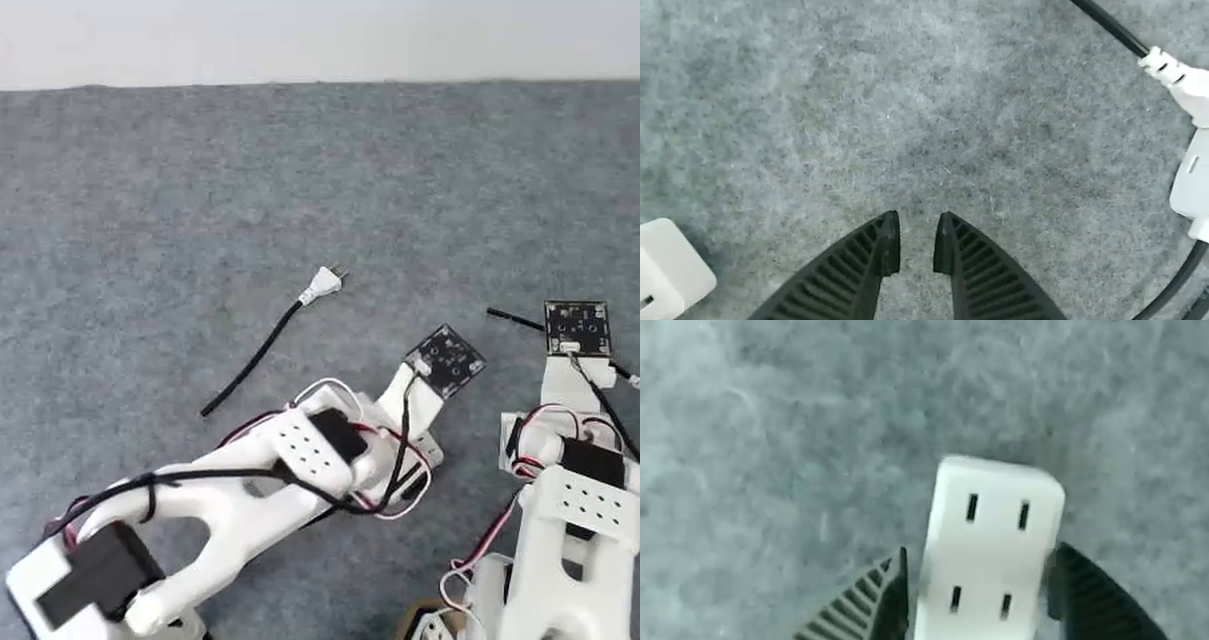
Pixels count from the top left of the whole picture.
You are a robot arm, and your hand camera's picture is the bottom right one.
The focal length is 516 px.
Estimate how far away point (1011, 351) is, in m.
0.132
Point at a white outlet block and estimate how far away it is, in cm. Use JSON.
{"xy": [987, 543], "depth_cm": 11.2}
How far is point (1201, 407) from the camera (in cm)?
13.6
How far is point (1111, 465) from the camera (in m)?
0.138
